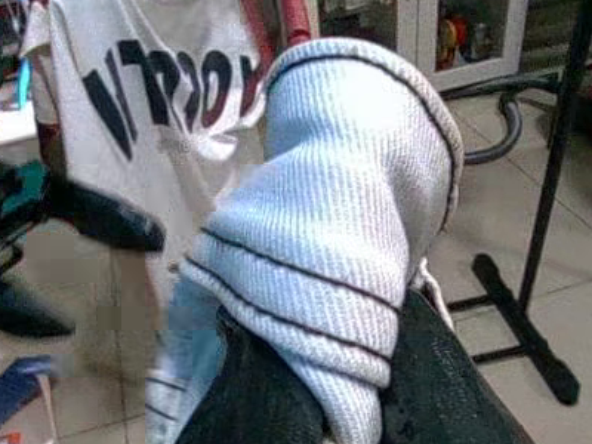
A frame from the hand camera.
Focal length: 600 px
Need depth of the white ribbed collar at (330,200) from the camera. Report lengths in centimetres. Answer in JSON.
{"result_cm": 7.1}
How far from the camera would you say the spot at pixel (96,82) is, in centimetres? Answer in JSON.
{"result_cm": 68.2}
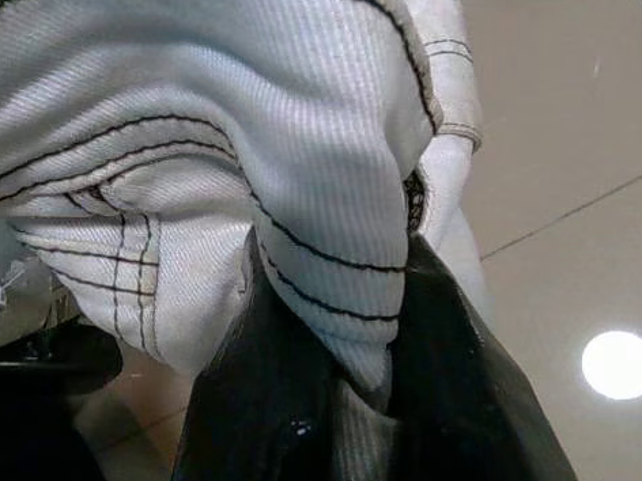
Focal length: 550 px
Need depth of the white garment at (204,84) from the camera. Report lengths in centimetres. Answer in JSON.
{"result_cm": 6.4}
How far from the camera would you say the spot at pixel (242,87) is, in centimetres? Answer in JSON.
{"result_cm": 6.0}
